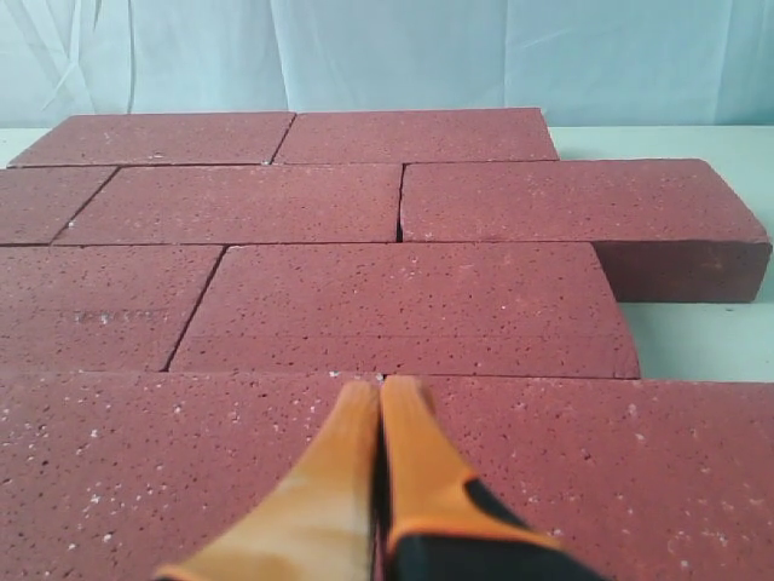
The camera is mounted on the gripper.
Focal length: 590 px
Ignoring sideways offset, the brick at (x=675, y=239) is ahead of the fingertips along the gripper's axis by 26 cm.
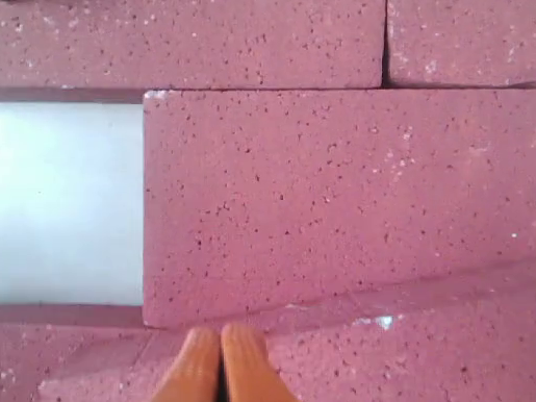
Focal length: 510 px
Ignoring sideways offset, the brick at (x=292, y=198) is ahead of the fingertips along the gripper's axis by 13 cm.
